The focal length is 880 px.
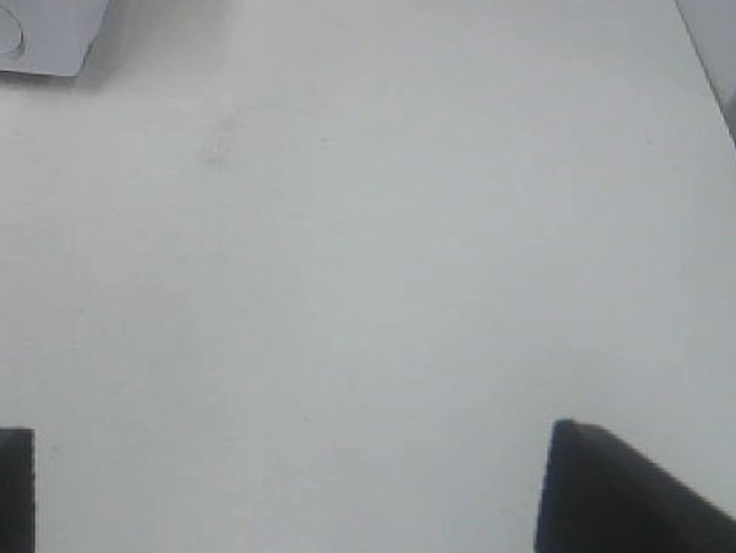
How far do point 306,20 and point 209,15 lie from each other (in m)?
0.07

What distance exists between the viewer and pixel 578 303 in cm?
47.2

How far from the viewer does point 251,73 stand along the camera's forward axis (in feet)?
1.80

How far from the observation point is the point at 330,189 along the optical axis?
495 millimetres

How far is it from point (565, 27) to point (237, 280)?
1.071 ft

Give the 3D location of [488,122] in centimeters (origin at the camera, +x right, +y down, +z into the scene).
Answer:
(7.4, -9.5, 55.3)

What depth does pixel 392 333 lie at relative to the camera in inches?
17.32

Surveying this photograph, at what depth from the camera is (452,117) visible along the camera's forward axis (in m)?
0.55

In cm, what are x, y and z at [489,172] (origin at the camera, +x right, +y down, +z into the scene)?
(7.1, -6.1, 52.5)

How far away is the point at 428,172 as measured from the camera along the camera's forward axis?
0.52 m

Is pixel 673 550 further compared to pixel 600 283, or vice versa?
pixel 600 283

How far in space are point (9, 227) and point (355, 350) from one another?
0.19 metres

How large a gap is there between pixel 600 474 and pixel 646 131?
1.643 ft

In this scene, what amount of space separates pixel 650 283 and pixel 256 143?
23.1cm

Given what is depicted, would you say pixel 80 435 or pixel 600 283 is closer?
pixel 80 435

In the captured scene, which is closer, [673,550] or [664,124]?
[673,550]

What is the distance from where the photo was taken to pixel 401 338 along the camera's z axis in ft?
1.44

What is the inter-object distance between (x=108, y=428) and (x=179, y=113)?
211mm

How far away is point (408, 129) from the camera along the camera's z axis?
53.9 cm

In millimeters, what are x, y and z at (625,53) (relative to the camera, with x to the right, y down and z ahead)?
(175, -152, 621)

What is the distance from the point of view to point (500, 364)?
439 mm

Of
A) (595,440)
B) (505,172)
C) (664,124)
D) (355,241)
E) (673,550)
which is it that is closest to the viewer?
(673,550)

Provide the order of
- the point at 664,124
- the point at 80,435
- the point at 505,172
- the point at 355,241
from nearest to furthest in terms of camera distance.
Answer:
1. the point at 80,435
2. the point at 355,241
3. the point at 505,172
4. the point at 664,124
